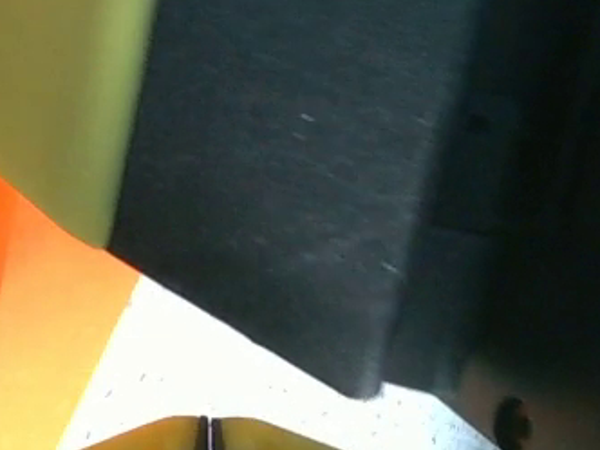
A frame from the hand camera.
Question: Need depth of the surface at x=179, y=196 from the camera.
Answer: Estimated at 6.7 centimetres.

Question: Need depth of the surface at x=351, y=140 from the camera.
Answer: Estimated at 6.2 centimetres.

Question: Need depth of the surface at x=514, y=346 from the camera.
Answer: Estimated at 8.7 centimetres.

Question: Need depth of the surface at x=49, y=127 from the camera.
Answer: Estimated at 6.8 centimetres.

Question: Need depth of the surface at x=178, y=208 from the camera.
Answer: Estimated at 6.7 centimetres.

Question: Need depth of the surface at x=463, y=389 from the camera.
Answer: Estimated at 9.4 centimetres.

